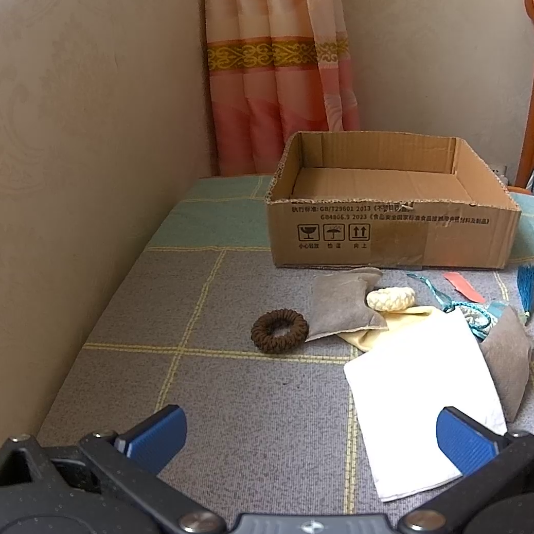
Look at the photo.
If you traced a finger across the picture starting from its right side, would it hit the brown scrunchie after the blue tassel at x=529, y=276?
yes

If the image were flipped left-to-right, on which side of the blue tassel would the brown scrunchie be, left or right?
right

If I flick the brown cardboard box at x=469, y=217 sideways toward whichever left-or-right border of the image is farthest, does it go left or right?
left

